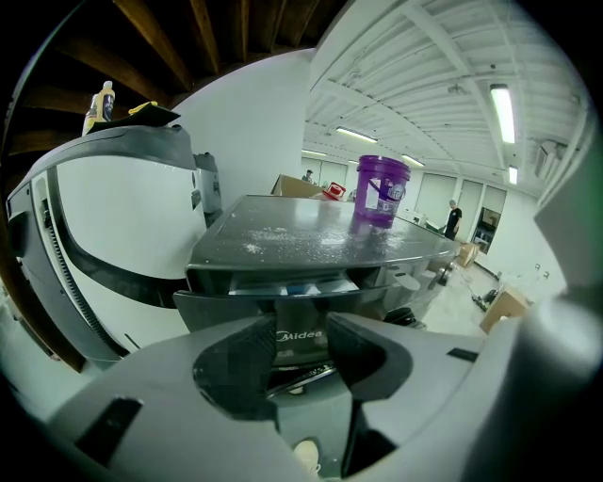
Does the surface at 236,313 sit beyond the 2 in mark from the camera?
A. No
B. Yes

B

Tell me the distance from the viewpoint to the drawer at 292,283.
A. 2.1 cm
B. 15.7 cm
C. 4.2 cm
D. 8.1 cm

B

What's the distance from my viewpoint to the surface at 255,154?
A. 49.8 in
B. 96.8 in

A

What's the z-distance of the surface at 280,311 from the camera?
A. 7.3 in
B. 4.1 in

B

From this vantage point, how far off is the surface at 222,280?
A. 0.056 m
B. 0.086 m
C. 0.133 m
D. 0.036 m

C

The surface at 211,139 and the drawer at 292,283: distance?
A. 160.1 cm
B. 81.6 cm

A

